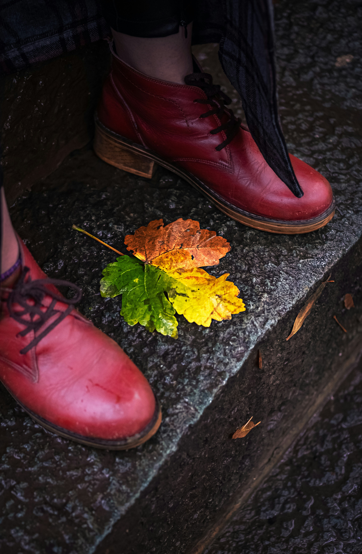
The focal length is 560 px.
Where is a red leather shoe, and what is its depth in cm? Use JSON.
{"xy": [203, 149], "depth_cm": 52.6}
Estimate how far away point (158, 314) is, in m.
0.485
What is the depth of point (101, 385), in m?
0.422
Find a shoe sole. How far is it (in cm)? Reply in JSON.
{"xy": [151, 160], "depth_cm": 57.5}
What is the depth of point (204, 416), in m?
0.456
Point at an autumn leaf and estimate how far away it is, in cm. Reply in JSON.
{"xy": [171, 277], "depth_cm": 49.9}
